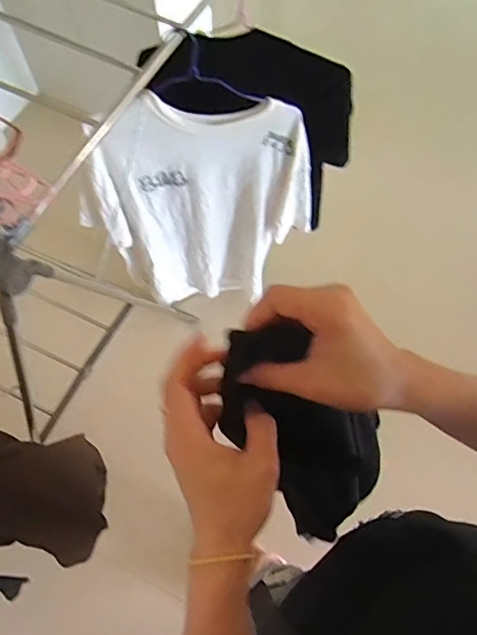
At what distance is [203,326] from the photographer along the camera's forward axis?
151.3cm

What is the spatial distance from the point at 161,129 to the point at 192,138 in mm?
64

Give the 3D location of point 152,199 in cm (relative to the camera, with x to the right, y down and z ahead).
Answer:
(-20.0, -27.5, 112.6)

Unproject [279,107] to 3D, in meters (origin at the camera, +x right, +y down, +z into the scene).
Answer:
(0.079, -0.407, 0.932)

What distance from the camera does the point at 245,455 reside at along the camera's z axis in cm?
29.7

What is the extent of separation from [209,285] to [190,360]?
1171 mm

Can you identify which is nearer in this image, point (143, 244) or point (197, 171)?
point (197, 171)

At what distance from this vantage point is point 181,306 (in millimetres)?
1588

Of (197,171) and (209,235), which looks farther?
(209,235)

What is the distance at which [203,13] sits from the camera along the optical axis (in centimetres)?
93.1

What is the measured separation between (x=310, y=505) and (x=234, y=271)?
33.88 inches

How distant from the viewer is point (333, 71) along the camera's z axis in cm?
104.0

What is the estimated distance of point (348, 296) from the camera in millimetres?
285

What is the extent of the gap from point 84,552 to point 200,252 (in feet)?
2.744

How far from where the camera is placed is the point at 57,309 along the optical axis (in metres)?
1.076

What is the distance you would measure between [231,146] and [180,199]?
7.68 inches

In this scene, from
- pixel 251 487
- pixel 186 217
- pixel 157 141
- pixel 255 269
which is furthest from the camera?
pixel 255 269

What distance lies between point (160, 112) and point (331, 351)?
763mm

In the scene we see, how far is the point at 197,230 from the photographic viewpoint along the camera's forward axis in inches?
49.17

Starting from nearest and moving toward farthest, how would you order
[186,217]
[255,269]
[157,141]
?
[157,141] < [186,217] < [255,269]

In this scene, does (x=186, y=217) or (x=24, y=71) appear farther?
(x=24, y=71)

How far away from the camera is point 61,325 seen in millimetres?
1082

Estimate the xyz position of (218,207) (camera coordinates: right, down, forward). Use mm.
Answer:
(-49, -269, 1169)
